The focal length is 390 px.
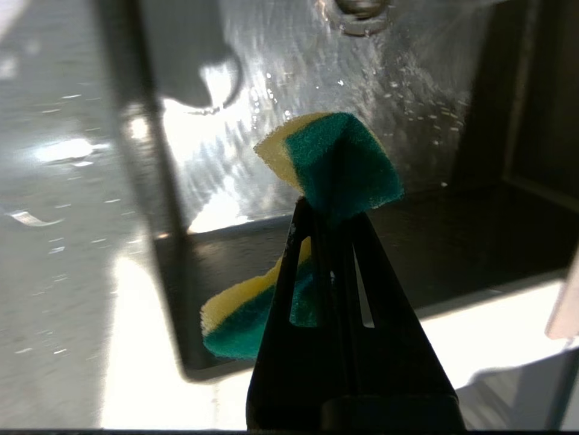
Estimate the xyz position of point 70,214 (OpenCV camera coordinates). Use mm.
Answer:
(-121, -2, 219)

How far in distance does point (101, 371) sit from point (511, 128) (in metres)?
0.561

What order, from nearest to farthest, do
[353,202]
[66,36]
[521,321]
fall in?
1. [353,202]
2. [66,36]
3. [521,321]

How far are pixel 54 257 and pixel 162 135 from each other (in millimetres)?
218

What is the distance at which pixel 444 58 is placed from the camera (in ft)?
1.605

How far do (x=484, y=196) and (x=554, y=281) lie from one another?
183 millimetres

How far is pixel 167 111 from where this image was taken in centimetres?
40.6

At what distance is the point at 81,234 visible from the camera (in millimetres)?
225

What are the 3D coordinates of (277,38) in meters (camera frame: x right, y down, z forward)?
(-0.013, -0.189, 0.420)

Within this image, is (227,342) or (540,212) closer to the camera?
(227,342)

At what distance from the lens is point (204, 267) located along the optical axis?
1.342 feet

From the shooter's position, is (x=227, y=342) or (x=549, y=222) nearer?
(x=227, y=342)

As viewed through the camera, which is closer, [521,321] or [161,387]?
[161,387]

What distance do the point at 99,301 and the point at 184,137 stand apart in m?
0.225

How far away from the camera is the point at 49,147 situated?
205 millimetres

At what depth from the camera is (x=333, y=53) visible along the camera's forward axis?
0.446 m

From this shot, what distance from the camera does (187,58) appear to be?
1.301ft

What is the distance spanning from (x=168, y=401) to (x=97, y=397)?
0.156 feet

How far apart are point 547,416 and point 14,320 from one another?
70.6cm

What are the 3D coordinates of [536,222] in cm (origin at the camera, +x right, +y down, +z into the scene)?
(29.3, 0.6, 46.3)

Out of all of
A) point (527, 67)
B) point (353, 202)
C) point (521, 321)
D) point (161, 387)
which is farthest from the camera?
point (527, 67)

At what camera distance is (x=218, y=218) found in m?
0.459
